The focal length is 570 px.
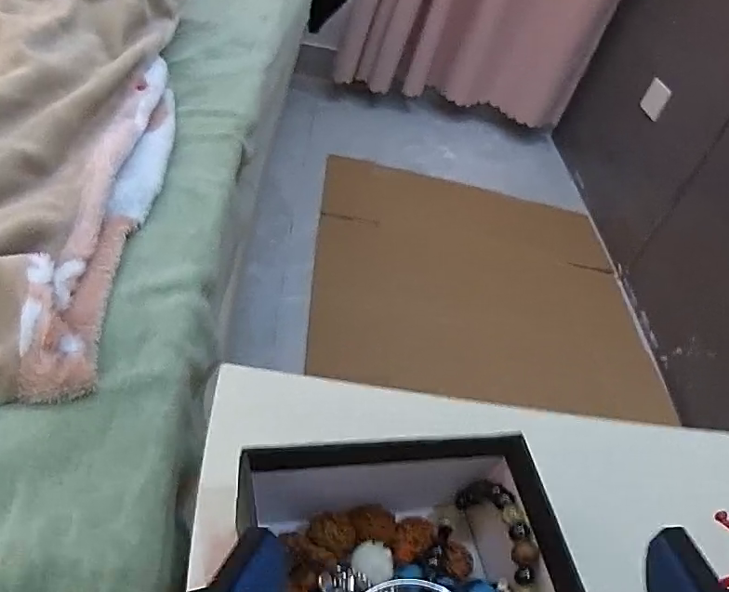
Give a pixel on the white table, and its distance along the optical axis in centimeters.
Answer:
(719, 470), 28.6 centimeters

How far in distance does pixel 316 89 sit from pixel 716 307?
1177 mm

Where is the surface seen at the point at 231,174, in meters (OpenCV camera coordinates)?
(-0.103, -0.094, 0.423)

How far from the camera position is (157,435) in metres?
0.245

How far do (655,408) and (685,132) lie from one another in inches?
23.79

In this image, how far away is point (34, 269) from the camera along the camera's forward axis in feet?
0.775

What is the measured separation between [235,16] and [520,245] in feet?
2.598

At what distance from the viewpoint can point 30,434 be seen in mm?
218

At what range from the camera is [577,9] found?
1.324 metres

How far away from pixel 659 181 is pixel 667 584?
1240mm

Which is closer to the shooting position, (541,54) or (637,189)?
(637,189)

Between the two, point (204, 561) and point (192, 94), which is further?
point (192, 94)

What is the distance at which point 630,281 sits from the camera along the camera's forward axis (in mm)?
1179

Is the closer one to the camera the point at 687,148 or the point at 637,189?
the point at 687,148

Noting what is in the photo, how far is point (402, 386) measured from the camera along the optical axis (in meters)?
0.860

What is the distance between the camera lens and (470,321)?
99.9 cm

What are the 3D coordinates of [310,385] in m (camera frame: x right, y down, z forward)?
(-0.026, 0.042, 0.270)

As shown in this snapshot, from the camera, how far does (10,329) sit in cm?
22.1
